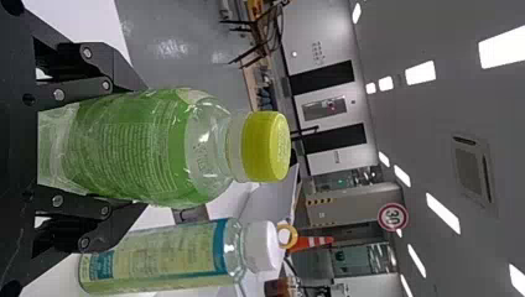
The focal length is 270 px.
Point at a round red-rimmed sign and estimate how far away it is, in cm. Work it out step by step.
Pixel: (393, 215)
Endpoints: (378, 217), (407, 217)
Size in pixels = 407 - 378 = 29 px
Actual size: about 44.7 cm
Distance from the camera = focal length * actual size / size in pixels = 270 * 44.7 / 29 = 416.2 cm
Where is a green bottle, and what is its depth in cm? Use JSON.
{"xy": [151, 146], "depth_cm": 11.6}
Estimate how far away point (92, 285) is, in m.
0.236
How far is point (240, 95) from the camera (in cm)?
404.2
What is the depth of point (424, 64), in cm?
422.8
